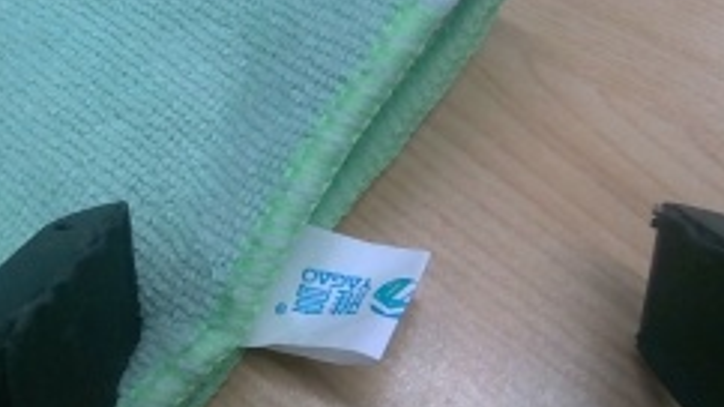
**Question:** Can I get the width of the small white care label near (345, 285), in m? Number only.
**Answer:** 0.018

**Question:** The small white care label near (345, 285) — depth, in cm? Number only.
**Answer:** 9.0

